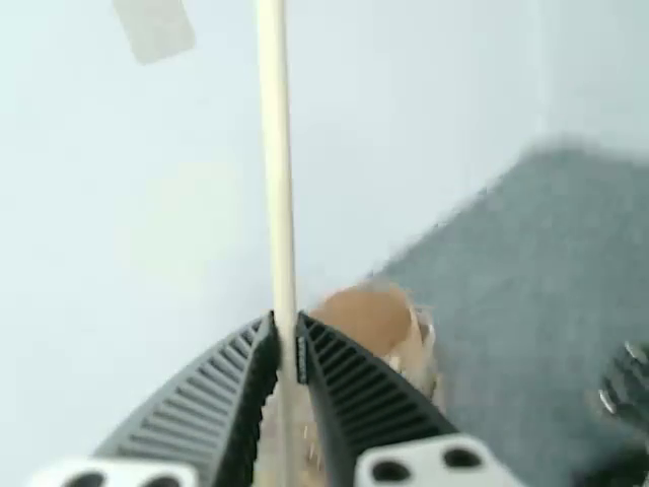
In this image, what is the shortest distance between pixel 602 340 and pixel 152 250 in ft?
1.514

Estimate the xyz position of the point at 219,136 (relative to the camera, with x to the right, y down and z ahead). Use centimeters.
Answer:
(-10.2, -11.2, 45.6)

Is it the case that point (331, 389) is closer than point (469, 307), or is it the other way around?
point (331, 389)

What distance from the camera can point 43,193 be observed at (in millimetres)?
417

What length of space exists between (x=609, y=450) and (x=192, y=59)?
48.4cm

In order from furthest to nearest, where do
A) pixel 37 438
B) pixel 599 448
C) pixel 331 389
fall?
pixel 37 438
pixel 599 448
pixel 331 389

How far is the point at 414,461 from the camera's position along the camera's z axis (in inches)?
2.83

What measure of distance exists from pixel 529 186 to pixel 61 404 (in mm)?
690

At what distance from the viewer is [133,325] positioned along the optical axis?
1.667ft

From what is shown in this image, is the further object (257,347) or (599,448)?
(599,448)

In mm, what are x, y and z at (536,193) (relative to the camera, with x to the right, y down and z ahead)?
(320, -83, 682)

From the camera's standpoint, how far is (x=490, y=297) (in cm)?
52.3

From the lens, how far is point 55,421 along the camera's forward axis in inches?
19.96

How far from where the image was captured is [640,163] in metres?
0.695

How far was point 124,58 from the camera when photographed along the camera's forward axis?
40.2cm

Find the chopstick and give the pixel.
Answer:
(275, 152)

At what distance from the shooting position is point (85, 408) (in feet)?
1.693

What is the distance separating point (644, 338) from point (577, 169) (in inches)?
13.92
